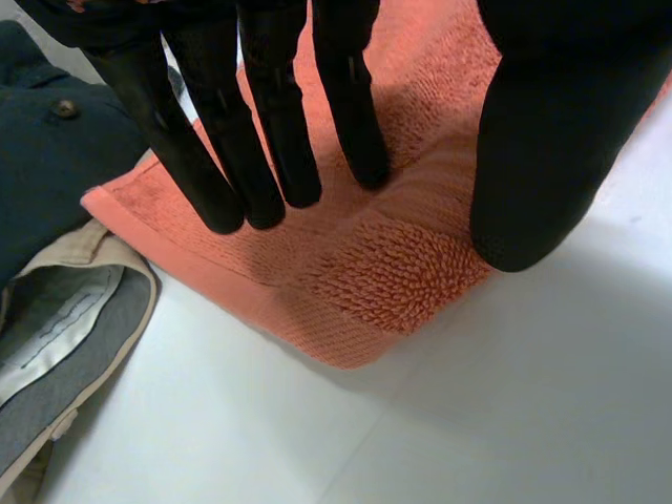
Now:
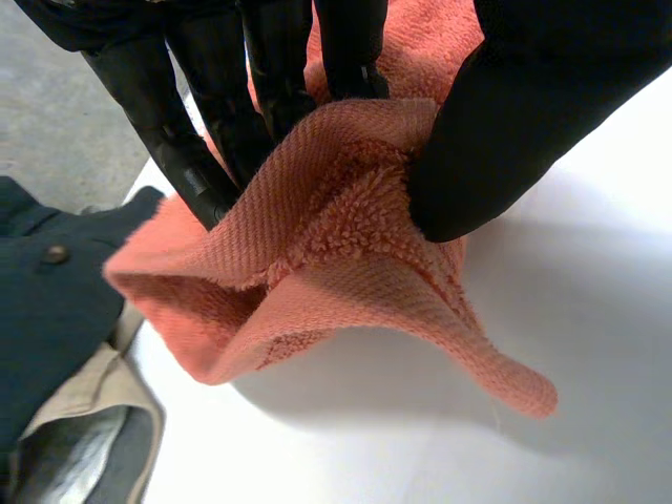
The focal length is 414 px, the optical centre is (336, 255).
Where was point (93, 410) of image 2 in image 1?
[92, 264]
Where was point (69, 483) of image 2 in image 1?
[57, 333]
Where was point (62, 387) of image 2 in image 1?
[60, 239]
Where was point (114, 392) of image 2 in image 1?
[113, 253]
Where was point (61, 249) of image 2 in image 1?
[72, 105]
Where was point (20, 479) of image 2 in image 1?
[8, 321]
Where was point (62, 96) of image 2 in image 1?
out of view
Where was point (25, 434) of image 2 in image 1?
[20, 273]
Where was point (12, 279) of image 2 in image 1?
[16, 123]
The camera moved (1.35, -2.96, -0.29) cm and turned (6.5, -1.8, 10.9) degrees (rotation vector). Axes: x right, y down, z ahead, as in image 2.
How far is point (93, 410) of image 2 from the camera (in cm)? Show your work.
Match in image 1: (92, 264)
Lens distortion: small
With the camera's turn undone = (92, 264) rotated by (-6.5, 1.8, -10.9) degrees = (116, 355)
Disparity in y = 355 - 410 = -55 px
Pixels from centre = 355 - 255 = 100 px
Depth = (focal length * move down - pixels from centre * move ahead) / disparity = (414 * (-2.96) - 100 * (-0.29)) / (-55) = (-1225.44 - (-29)) / (-55) = -1196.44 / (-55) = 21.8 cm
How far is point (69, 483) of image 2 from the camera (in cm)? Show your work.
Match in image 1: (57, 333)
Lens distortion: small
With the camera's turn undone = (57, 333) rotated by (-6.5, 1.8, -10.9) degrees = (90, 432)
Disparity in y = 432 - 483 = -51 px
Pixels from centre = 432 - 255 = 177 px
Depth = (focal length * move down - pixels from centre * move ahead) / disparity = (414 * (-2.96) - 177 * (-0.29)) / (-51) = (-1225.44 - (-51.33)) / (-51) = -1174.11 / (-51) = 23.0 cm
